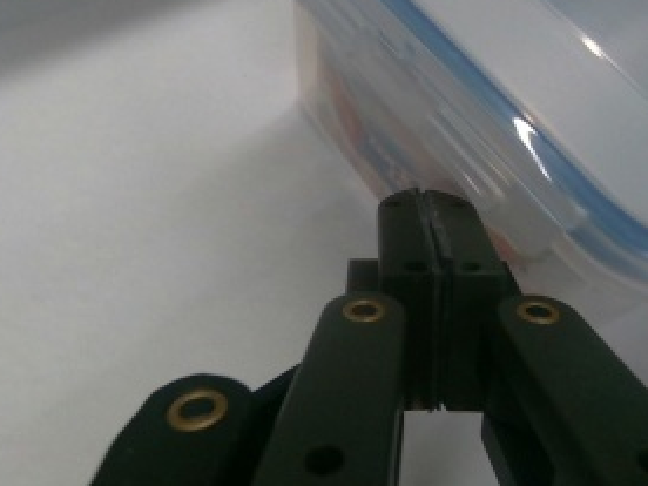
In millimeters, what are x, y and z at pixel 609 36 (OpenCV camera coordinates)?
(115, -84, 193)

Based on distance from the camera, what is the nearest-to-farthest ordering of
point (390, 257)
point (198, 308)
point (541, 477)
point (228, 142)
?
point (541, 477) < point (390, 257) < point (198, 308) < point (228, 142)

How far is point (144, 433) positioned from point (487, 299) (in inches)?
2.10

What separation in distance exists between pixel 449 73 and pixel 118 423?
103 millimetres

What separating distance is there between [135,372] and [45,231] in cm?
4.7

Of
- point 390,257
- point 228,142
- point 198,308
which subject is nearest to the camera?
point 390,257

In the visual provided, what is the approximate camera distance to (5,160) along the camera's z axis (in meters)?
0.15

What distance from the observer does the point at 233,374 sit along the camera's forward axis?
0.413ft

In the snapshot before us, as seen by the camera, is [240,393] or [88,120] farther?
[88,120]

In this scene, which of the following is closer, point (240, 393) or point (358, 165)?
point (240, 393)

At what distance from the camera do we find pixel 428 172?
11.3 centimetres

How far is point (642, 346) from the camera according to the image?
131 mm

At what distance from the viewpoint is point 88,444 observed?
0.12 metres

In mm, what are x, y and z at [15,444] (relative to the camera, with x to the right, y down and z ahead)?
(-66, 44, 118)

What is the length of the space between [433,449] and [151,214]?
0.317 feet

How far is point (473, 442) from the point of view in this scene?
0.12m

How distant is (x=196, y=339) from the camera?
0.13m

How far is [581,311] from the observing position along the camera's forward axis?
0.13 m

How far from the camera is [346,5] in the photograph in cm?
10.2

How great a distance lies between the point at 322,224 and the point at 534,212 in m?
0.07

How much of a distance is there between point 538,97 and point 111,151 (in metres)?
0.14

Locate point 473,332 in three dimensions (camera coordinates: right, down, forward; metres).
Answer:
(0.025, 0.015, 0.083)

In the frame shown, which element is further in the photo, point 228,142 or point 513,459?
point 228,142
